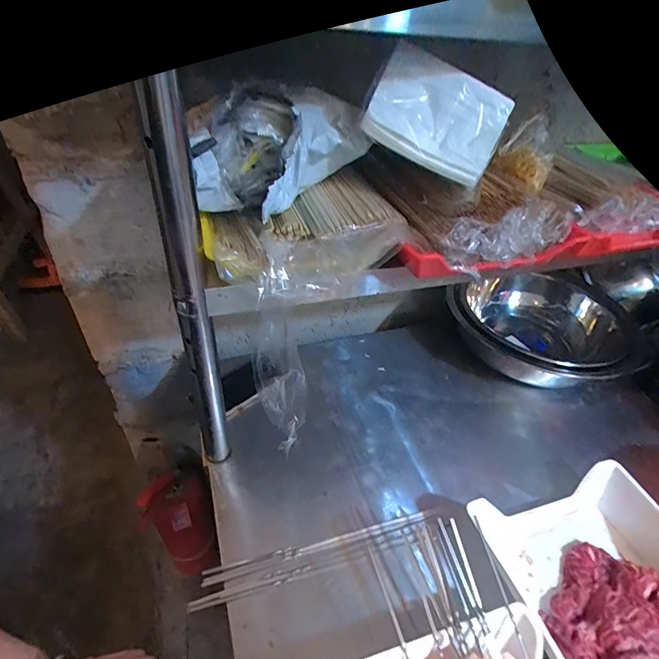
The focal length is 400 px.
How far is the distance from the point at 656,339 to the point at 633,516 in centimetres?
51.2

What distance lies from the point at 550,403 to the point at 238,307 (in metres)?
0.607

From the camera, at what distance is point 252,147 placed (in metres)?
0.390

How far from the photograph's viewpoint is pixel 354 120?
0.407 m

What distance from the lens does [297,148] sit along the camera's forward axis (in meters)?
0.382

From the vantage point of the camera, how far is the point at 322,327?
86.7 centimetres

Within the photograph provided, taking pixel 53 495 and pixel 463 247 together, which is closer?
pixel 463 247

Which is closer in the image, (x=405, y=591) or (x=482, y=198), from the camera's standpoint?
(x=482, y=198)

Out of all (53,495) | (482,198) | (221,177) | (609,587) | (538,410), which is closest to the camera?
(221,177)

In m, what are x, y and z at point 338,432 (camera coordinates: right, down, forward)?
(0.015, 0.166, 0.649)

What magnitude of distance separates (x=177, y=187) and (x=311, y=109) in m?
0.179

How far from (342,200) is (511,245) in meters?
0.192

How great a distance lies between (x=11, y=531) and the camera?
3.893 ft

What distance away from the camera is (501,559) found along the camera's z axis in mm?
504

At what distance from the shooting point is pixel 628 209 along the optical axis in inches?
20.44

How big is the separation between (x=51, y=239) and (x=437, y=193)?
0.557 m

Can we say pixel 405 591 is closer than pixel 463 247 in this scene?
No

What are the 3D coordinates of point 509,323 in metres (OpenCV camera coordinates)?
(0.396, -0.014, 0.885)

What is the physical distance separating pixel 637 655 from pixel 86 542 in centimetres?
132.4

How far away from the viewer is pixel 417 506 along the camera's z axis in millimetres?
563

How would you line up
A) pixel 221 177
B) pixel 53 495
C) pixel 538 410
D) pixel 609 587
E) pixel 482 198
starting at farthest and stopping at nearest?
pixel 53 495
pixel 538 410
pixel 609 587
pixel 482 198
pixel 221 177

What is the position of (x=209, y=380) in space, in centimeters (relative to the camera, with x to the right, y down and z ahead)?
(-14.2, 6.0, 47.6)

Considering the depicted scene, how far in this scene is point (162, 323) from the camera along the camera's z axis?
0.697 metres
